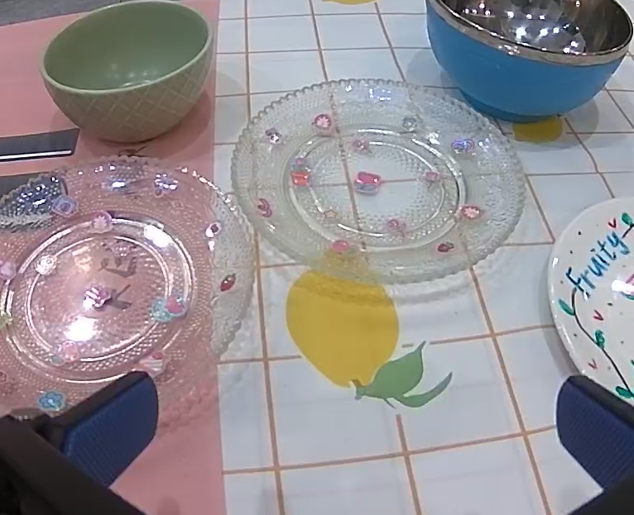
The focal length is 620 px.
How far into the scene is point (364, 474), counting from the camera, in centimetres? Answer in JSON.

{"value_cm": 22.6}

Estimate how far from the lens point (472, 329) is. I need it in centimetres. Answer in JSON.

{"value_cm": 26.9}

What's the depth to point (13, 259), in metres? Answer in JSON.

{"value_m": 0.285}

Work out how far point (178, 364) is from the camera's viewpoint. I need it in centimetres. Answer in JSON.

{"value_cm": 25.3}

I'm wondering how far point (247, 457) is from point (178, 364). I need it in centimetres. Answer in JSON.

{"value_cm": 5.0}

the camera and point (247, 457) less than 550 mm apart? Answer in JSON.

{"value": true}

